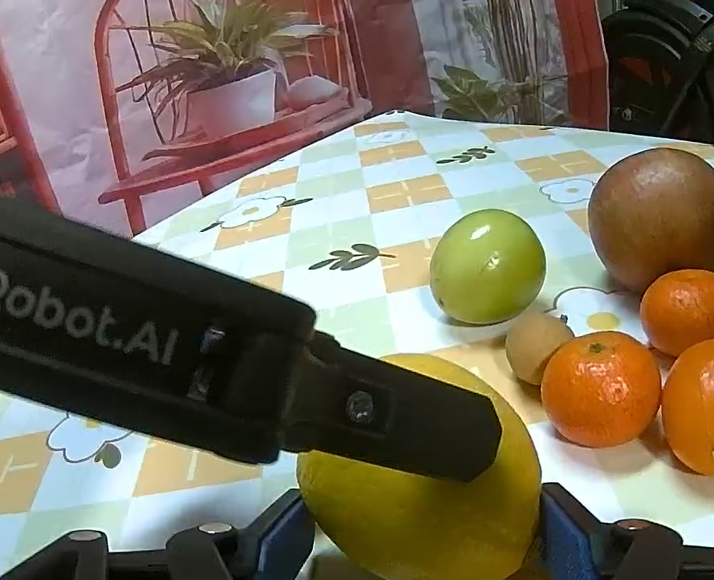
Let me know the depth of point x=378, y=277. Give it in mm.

287 millimeters

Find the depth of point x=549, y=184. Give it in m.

0.347 meters

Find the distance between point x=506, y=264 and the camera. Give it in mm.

209 millimeters

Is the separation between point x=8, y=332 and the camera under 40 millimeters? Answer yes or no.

No

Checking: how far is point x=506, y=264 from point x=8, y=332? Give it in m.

0.173 meters

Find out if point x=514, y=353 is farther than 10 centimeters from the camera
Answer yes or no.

Yes

